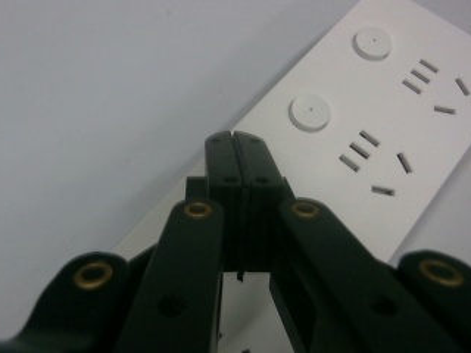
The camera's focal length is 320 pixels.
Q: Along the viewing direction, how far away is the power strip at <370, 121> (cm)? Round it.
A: 12
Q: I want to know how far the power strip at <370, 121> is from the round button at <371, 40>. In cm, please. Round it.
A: 4
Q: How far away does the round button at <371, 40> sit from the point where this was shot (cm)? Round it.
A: 13
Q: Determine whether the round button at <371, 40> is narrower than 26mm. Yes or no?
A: Yes
